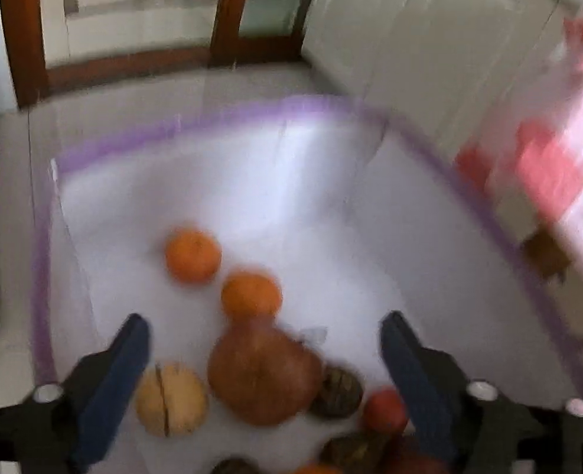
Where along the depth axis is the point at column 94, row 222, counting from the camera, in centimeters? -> 19.6 centimeters from the camera.
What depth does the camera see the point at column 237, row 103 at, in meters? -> That's 1.180 meters.
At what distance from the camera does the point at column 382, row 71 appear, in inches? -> I'd estimate 40.5 inches.
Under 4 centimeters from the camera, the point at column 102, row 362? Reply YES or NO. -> NO
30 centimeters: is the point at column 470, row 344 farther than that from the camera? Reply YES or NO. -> NO
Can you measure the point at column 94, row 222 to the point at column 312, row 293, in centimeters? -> About 16.8 centimeters, straight-line.
